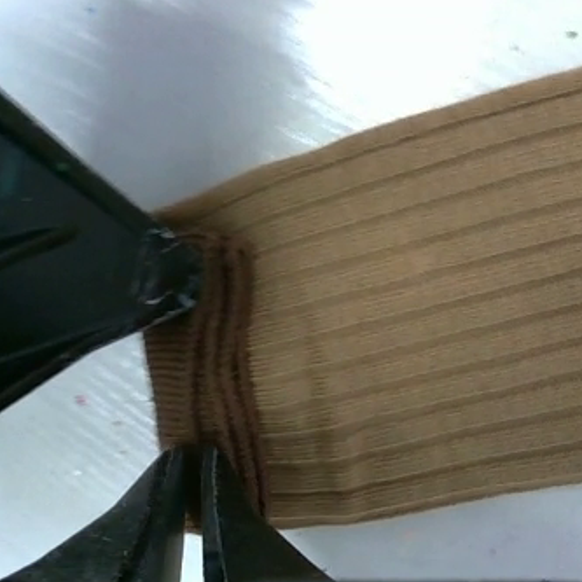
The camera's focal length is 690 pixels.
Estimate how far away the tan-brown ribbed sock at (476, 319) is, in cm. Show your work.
Real span ≈ 7.5 cm
Edges: (444, 108), (503, 490)
Span in the image = √((503 − 444)² + (490 − 108)²) = 387 px
Distance = focal length × real span / span in the image = 690 × 7.5 / 387 = 13.4 cm
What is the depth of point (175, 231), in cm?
15.4
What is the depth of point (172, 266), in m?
0.135
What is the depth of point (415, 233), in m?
0.135
